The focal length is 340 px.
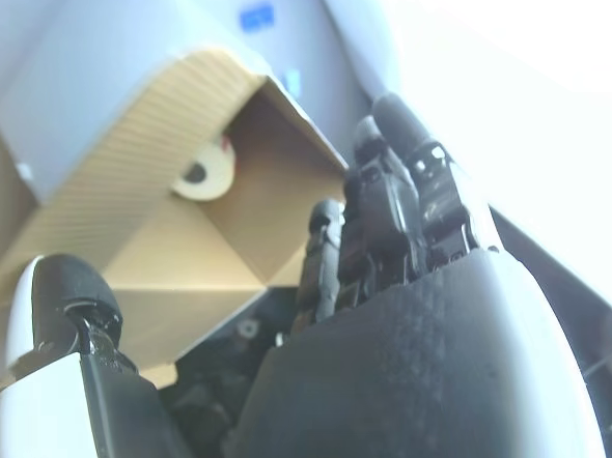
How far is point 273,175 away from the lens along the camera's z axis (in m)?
0.372

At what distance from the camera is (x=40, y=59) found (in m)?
0.232

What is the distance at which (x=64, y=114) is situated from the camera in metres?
0.212

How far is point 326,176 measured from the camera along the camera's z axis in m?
0.348

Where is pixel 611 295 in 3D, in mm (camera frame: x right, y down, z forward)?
(365, 79, 375)

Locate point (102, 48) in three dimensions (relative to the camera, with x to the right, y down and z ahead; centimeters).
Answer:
(-11.6, -10.3, 20.8)

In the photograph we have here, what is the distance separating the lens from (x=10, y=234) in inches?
12.74

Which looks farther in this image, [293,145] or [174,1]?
[293,145]

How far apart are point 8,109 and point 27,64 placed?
1.25 inches

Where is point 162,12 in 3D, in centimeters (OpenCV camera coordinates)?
(-7.6, -11.5, 19.2)

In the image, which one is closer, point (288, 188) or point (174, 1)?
point (174, 1)

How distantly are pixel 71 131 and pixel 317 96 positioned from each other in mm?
304

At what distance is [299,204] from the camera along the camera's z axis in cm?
35.5

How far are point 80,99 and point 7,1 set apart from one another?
81 millimetres

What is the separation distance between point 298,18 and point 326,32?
0.047 meters

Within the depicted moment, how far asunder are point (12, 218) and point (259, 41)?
276mm

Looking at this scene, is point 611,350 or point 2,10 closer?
point 2,10

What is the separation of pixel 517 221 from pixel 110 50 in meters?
0.455

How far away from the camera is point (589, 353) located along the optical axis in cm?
39.0

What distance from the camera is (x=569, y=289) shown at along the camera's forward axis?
41.1 centimetres

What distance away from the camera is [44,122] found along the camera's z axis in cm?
21.9
